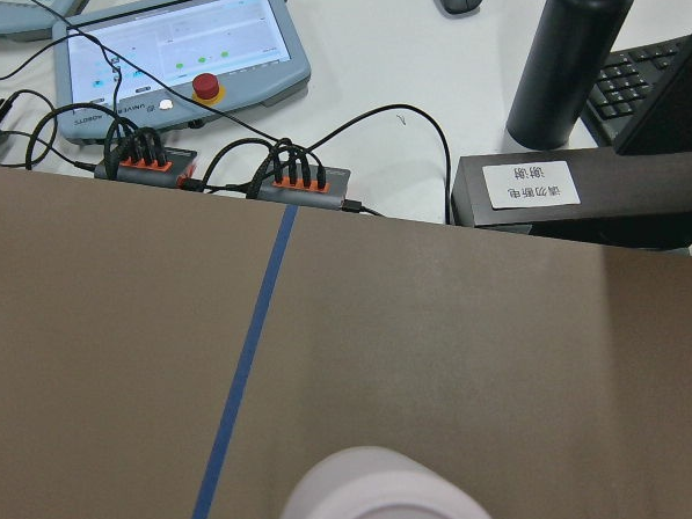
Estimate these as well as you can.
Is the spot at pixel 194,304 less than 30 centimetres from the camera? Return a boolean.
False
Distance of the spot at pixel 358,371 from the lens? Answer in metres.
0.38 metres.
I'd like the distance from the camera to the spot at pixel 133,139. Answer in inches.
22 inches.
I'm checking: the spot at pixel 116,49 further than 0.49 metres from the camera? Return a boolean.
True
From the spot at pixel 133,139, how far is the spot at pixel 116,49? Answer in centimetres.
19 centimetres.
